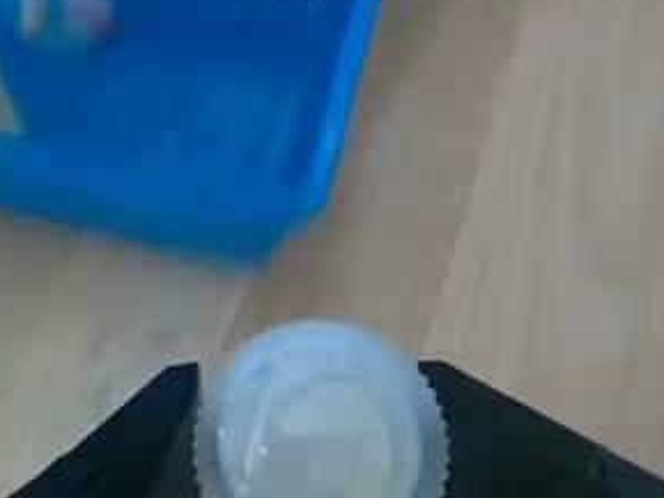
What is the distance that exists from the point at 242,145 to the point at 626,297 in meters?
0.11

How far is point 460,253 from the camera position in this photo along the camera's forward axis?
20.1cm

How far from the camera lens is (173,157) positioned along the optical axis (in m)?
0.21

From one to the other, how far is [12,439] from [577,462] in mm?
142

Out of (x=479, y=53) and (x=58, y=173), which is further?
(x=479, y=53)

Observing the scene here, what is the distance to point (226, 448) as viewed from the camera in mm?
85

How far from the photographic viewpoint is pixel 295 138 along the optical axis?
0.21 metres

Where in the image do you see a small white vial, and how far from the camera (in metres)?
(320,450), 0.085 metres

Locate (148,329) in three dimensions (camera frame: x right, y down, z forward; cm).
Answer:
(-4.7, 2.1, 18.6)

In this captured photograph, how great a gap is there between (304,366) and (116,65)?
0.16 m

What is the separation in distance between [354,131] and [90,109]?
0.08m

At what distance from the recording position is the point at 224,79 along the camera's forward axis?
0.716 feet

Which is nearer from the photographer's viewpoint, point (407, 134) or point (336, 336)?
point (336, 336)

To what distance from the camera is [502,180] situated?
21.2 centimetres

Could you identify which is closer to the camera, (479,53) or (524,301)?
(524,301)

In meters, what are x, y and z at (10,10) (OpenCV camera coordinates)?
(-0.089, -0.066, 0.195)

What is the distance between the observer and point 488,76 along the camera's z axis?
22.6 cm

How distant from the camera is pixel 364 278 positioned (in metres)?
0.20
